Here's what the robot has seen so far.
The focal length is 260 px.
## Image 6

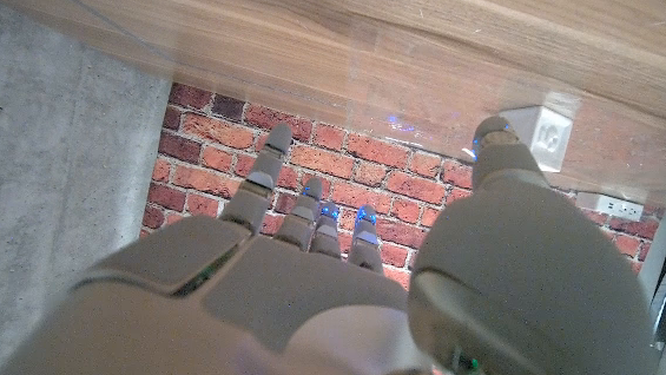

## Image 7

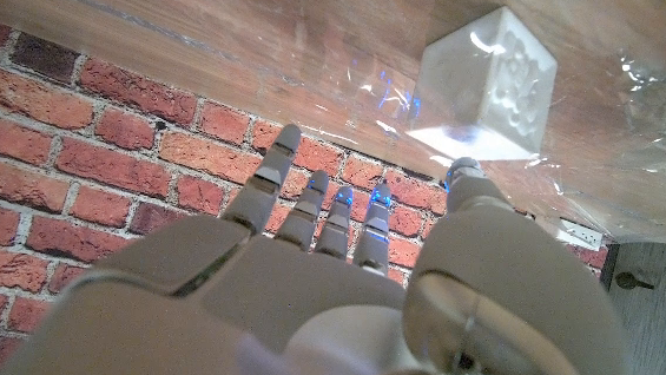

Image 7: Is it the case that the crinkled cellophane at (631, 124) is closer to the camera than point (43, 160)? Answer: yes
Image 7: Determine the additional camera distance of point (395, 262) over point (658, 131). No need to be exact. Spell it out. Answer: forty-four centimetres
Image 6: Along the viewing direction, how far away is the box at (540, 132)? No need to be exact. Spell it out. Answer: twenty-six centimetres
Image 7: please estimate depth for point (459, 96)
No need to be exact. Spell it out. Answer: thirteen centimetres
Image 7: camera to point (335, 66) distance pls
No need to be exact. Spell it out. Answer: twenty-three centimetres
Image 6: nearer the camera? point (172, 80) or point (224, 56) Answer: point (224, 56)
